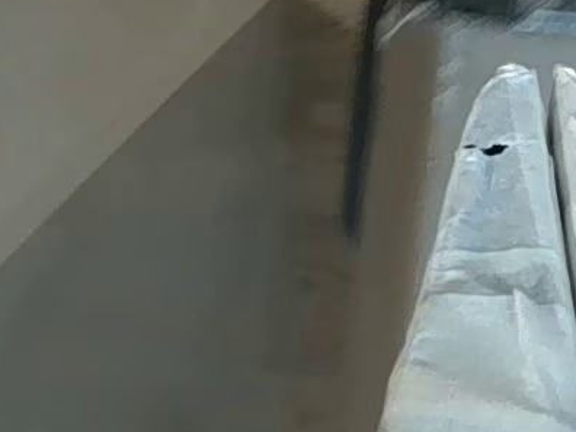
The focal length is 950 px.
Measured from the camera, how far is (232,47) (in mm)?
869

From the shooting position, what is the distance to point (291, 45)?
1.07 meters

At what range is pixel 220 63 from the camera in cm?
83.6

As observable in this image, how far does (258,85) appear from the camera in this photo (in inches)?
36.97

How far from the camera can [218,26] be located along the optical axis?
0.89 meters
